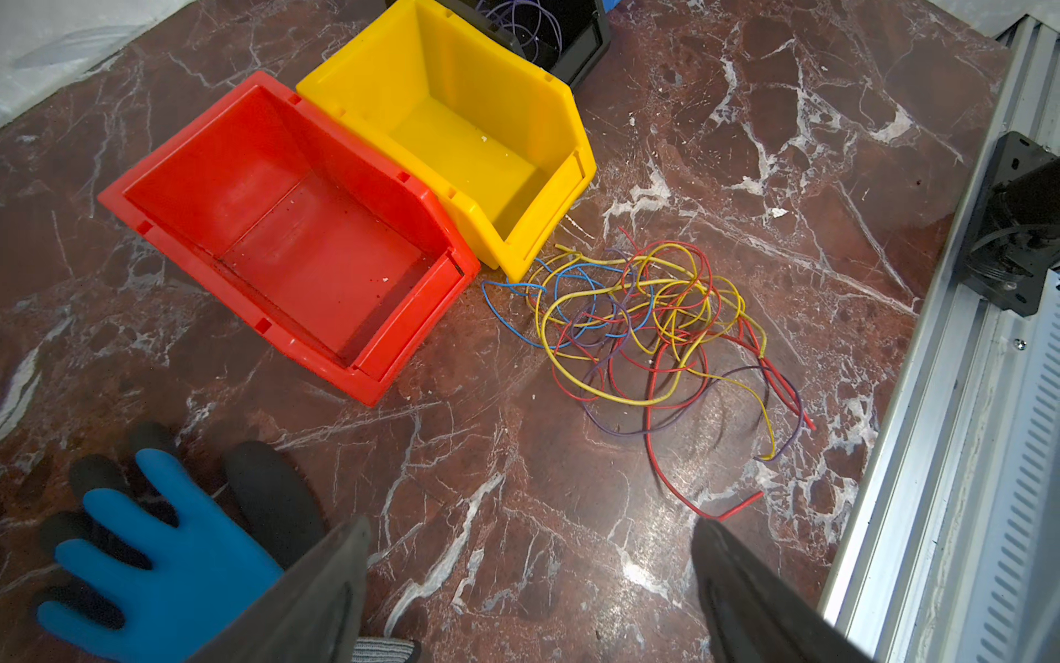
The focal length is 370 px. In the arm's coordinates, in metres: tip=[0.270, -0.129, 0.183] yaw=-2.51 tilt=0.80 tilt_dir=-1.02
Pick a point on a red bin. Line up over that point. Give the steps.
Red bin: at (297, 229)
Where the gripper would land: (508, 493)
Gap right in the picture ≈ -0.170 m
Gap up in the picture ≈ 0.185 m
Picture right, in the arm's axes = (cos(yaw), sin(yaw)) = (cos(-2.51), sin(-2.51)) = (-0.807, -0.590)
Picture up, in the arm's axes = (-sin(yaw), cos(yaw)) = (0.590, -0.807)
Move = gap right × picture right + gap up × picture up = -0.170 × (-0.807, -0.590) + 0.185 × (0.590, -0.807) = (0.246, -0.049) m
Target = tip + move = (0.270, -0.129) + (0.246, -0.049) = (0.516, -0.178) m
Distance to move = √(0.246² + (-0.049)²) = 0.251 m
Already lined up (within 0.02 m)? 0.251 ≥ 0.02, so no
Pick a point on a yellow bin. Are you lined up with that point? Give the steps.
Yellow bin: at (487, 143)
Where the gripper would land: (508, 493)
Gap right in the picture ≈ -0.023 m
Gap up in the picture ≈ 0.276 m
Picture right, in the arm's axes = (cos(yaw), sin(yaw)) = (cos(-2.51), sin(-2.51)) = (-0.807, -0.590)
Picture up, in the arm's axes = (-sin(yaw), cos(yaw)) = (0.590, -0.807)
Move = gap right × picture right + gap up × picture up = -0.023 × (-0.807, -0.590) + 0.276 × (0.590, -0.807) = (0.181, -0.209) m
Target = tip + move = (0.270, -0.129) + (0.181, -0.209) = (0.451, -0.338) m
Distance to move = √(0.181² + (-0.209)²) = 0.276 m
Lined up (within 0.02 m)? 0.276 ≥ 0.02, so no
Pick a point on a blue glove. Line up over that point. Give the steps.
Blue glove: at (171, 540)
Where the gripper would land: (508, 493)
Gap right in the picture ≈ -0.192 m
Gap up in the picture ≈ -0.019 m
Picture right, in the arm's axes = (cos(yaw), sin(yaw)) = (cos(-2.51), sin(-2.51)) = (-0.807, -0.590)
Picture up, in the arm's axes = (-sin(yaw), cos(yaw)) = (0.590, -0.807)
Move = gap right × picture right + gap up × picture up = -0.192 × (-0.807, -0.590) + (-0.019) × (0.590, -0.807) = (0.144, 0.129) m
Target = tip + move = (0.270, -0.129) + (0.144, 0.129) = (0.414, 0.000) m
Distance to move = √(0.144² + 0.129²) = 0.193 m
Already lined up (within 0.02 m)? 0.193 ≥ 0.02, so no
